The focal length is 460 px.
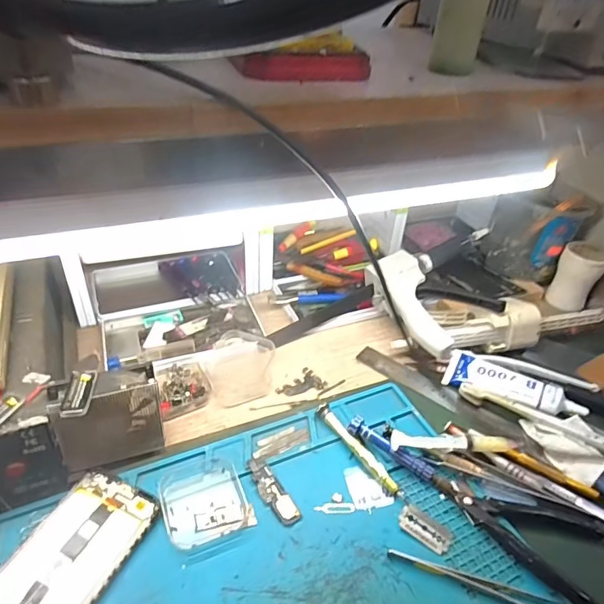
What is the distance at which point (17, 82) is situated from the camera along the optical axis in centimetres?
22.5

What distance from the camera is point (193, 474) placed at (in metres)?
0.403

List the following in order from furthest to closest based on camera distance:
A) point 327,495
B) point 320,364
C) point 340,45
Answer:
point 320,364 → point 327,495 → point 340,45

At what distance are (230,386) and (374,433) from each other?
0.519 feet

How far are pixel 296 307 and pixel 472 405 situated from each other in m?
0.240

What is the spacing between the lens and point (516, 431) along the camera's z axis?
47.5cm

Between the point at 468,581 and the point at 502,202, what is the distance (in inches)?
19.31

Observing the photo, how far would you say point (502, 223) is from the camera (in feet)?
2.165

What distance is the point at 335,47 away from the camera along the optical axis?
330mm

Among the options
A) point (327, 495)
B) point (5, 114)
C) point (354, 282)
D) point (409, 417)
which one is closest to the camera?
point (5, 114)

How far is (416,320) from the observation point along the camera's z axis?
1.724 ft

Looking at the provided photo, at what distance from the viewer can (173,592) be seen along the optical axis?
33.1 cm

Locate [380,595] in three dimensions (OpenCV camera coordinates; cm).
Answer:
(5.7, 21.4, 33.8)

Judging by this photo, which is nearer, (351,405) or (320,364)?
(351,405)

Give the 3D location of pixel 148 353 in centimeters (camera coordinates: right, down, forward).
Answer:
(-17.0, 5.8, 51.6)

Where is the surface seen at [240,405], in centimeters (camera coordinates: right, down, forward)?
(-6.3, 10.6, 47.6)

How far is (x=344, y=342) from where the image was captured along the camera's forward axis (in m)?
0.561

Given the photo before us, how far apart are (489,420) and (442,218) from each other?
44.9 centimetres

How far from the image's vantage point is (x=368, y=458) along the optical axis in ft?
1.373

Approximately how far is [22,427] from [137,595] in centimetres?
14.5

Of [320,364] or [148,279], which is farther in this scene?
[148,279]

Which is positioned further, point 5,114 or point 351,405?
point 351,405

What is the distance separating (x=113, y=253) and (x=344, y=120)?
33.7 cm
